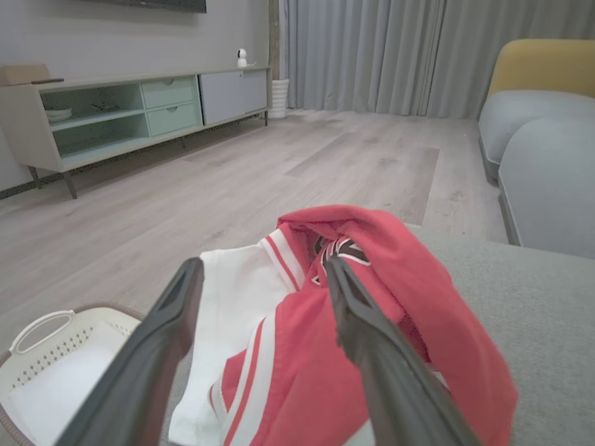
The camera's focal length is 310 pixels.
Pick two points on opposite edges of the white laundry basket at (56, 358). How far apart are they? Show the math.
Physical size ≈ 23.9 cm
Opposite edges: (6, 429), (94, 305)
Size in the image = √((94 − 6)² + (429 − 305)²) = 152 px
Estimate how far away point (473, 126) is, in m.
2.69
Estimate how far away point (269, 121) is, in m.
3.06
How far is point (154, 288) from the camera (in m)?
0.88
